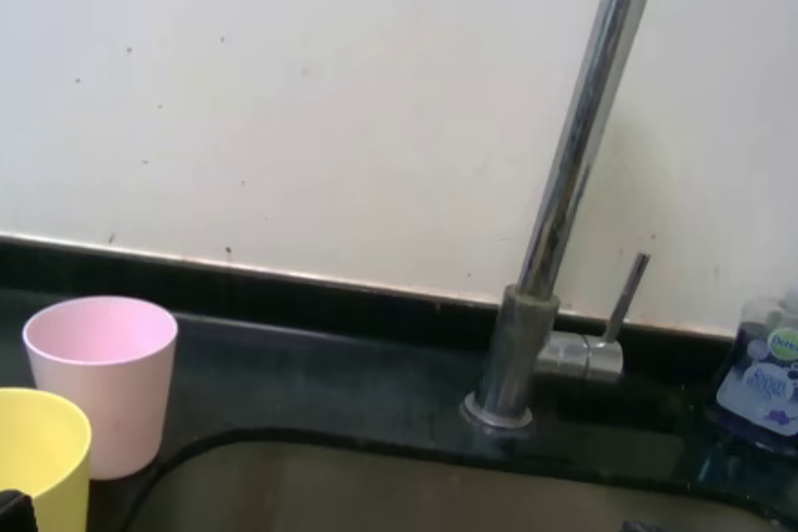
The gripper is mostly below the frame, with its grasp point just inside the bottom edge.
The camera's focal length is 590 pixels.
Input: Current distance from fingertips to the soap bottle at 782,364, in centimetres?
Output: 37.1 cm.
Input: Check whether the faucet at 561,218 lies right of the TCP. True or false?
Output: True.
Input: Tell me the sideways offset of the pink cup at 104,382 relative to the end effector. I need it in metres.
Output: 0.106 m to the left.
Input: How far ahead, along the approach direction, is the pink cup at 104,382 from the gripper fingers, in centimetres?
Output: 13.0 cm.
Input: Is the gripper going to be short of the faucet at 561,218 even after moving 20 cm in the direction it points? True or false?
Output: True.
